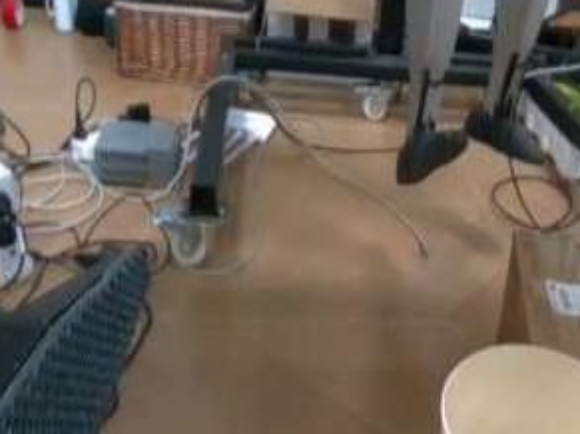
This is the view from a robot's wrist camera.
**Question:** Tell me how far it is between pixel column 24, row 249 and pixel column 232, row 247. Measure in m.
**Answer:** I get 0.388 m.

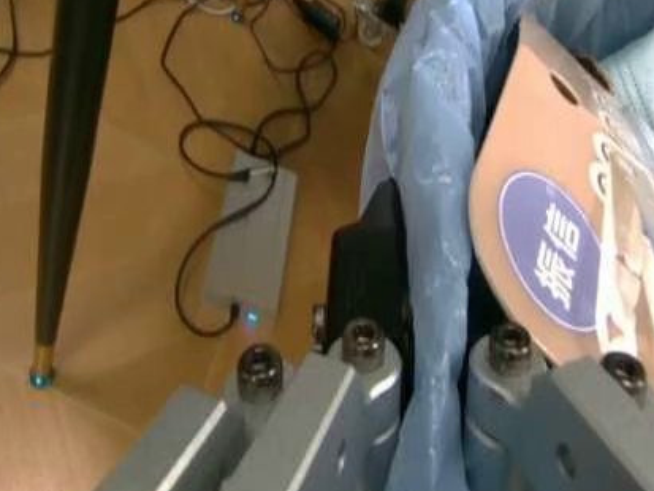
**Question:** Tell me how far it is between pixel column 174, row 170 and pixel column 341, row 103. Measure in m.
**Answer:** I get 0.434 m.

